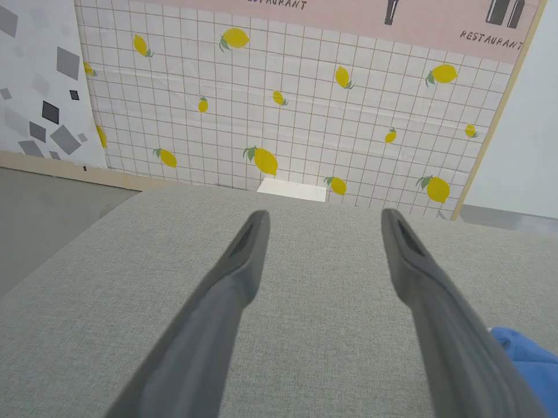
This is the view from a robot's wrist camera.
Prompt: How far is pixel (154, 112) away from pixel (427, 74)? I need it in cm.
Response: ~84.8 cm.

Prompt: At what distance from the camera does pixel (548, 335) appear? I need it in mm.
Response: ~242 mm.

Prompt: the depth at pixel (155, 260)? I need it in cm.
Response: ~32.2 cm.

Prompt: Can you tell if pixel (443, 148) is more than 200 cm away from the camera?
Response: No.

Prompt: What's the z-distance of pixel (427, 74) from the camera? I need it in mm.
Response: ~732 mm.

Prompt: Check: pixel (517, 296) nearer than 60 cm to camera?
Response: Yes.

